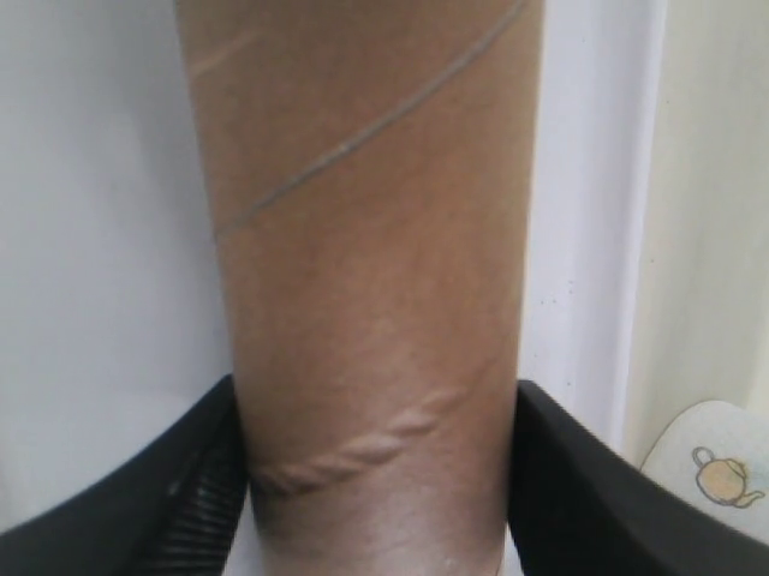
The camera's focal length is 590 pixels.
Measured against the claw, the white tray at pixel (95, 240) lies left.
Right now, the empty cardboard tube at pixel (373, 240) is 6 cm from the gripper tips.
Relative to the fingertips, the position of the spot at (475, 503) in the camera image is lower.
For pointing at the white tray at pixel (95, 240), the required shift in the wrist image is up.
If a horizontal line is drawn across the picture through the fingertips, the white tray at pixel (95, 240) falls above it.
